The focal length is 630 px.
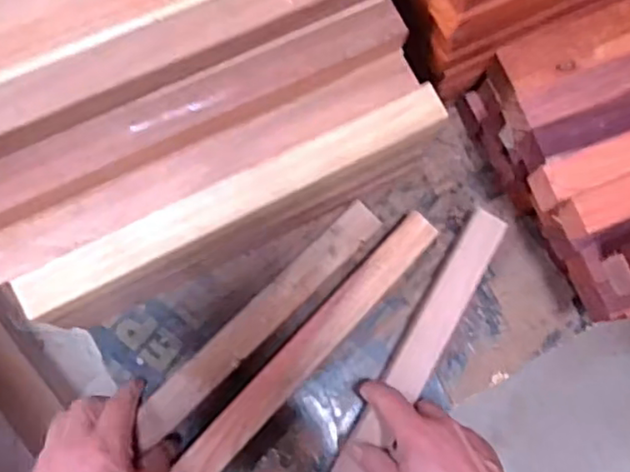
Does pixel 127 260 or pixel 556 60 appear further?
pixel 556 60

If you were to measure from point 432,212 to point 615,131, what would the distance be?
16.8cm

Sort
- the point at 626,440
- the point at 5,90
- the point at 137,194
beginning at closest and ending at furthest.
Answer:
the point at 5,90 < the point at 137,194 < the point at 626,440

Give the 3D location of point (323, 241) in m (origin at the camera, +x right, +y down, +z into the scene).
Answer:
(0.008, 0.006, 0.538)

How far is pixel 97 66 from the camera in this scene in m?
0.409

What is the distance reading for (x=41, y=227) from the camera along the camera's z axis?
432 mm

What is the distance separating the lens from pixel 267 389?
0.516 meters

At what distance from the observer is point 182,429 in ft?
1.721

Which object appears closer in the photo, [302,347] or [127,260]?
[127,260]

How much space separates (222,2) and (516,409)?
105.5 cm

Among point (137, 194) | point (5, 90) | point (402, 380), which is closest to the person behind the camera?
point (5, 90)

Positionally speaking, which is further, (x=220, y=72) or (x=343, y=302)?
(x=343, y=302)

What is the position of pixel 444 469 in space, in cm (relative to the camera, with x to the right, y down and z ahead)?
(8.9, 16.0, 42.1)

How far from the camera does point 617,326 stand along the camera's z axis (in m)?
1.255

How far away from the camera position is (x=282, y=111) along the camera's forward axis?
0.477 metres

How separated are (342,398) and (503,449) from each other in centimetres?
80.7

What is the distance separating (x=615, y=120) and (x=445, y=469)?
298 mm

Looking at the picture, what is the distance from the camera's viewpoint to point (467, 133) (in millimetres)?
603

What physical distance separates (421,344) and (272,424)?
0.471 ft

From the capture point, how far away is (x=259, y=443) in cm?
52.4

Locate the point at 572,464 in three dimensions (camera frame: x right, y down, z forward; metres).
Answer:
(0.521, 0.464, 1.230)

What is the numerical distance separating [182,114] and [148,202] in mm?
67

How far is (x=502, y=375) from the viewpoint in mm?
554
